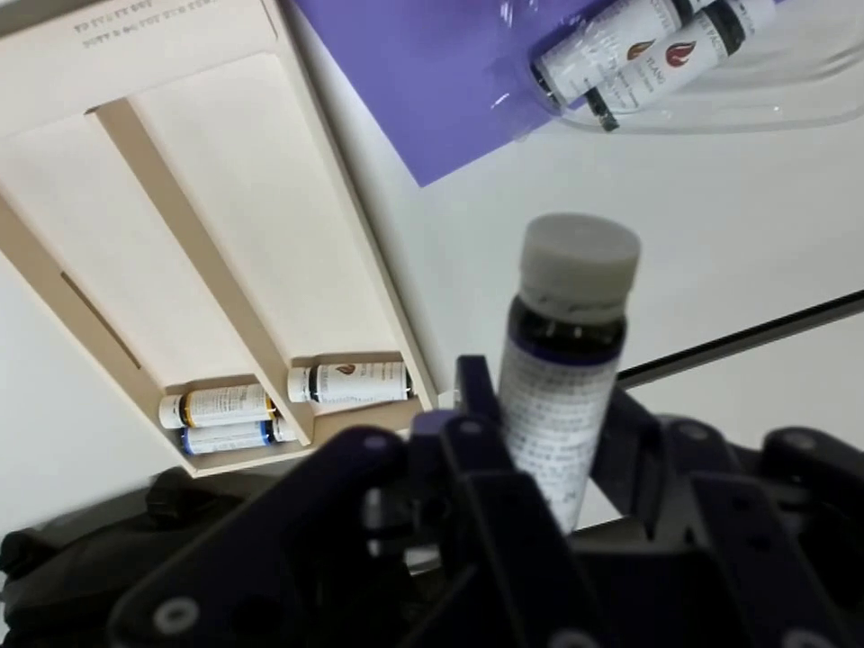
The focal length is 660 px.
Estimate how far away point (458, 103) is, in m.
0.312
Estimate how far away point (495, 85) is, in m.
0.306
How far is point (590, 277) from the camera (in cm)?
12.3
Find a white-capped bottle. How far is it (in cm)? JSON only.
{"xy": [568, 378], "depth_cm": 13.1}
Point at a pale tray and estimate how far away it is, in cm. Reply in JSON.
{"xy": [49, 85], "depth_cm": 27.1}
